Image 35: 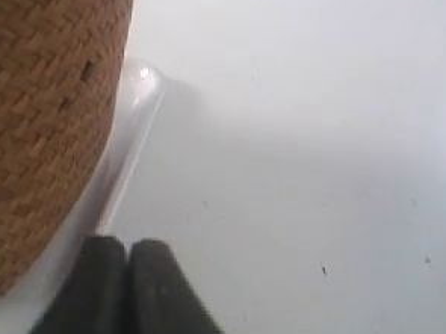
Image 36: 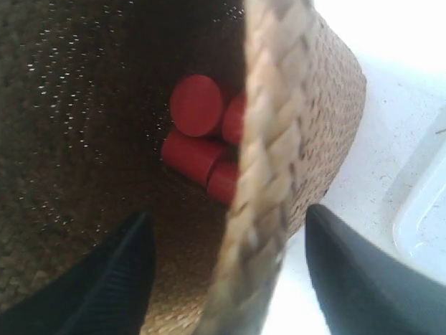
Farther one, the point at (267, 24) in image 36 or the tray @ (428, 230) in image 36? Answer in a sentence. Looking at the point at (267, 24) in image 36 and the tray @ (428, 230) in image 36, the one further back is the tray @ (428, 230) in image 36.
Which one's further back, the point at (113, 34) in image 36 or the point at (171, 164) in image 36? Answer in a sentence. Out of the point at (113, 34) in image 36 and the point at (171, 164) in image 36, the one further from the camera is the point at (171, 164) in image 36.
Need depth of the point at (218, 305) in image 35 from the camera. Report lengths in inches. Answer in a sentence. From the lens, the point at (218, 305) in image 35 is about 13.8 in away.
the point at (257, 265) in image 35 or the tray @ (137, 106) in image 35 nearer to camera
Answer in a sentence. When the point at (257, 265) in image 35 and the tray @ (137, 106) in image 35 are compared by distance to the camera, the closer is the point at (257, 265) in image 35.
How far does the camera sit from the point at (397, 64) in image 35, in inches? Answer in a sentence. The z-distance from the camera to the point at (397, 64) in image 35 is 23.0 in.
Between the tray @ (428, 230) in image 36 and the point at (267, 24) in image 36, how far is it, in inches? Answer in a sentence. From the point at (267, 24) in image 36 to the tray @ (428, 230) in image 36 it is 10.3 in.
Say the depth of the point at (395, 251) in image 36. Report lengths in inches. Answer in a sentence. The point at (395, 251) in image 36 appears at a camera distance of 11.1 in.
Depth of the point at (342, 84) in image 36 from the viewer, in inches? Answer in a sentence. In camera coordinates, the point at (342, 84) in image 36 has a depth of 7.2 in.
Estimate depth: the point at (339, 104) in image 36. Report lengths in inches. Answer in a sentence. The point at (339, 104) in image 36 appears at a camera distance of 7.1 in.
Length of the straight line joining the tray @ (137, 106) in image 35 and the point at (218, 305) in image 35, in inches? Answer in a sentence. Going straight from the tray @ (137, 106) in image 35 to the point at (218, 305) in image 35 covers 6.4 in.
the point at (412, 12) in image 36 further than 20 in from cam no
